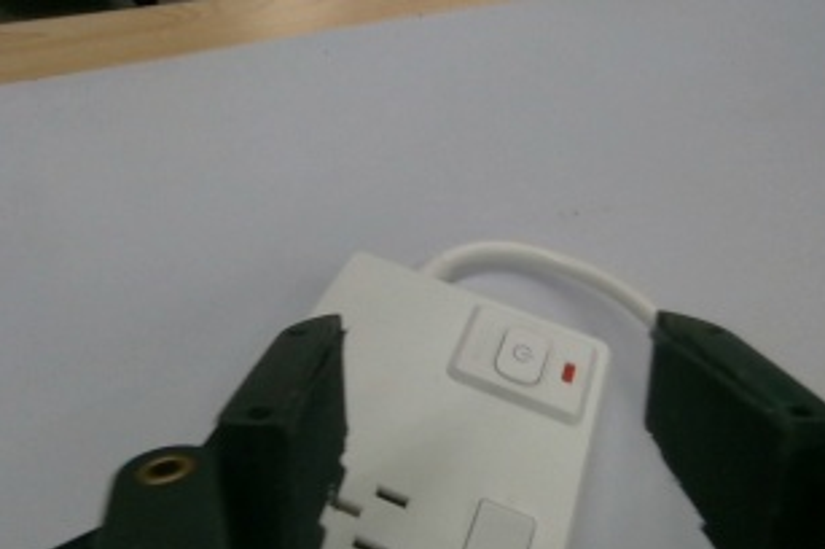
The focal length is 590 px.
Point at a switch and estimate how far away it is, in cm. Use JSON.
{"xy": [525, 351], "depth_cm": 16.5}
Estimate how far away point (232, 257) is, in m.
0.207
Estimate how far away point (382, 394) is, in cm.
15.3
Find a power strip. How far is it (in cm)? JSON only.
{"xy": [471, 380], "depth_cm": 15.8}
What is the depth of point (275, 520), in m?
0.072
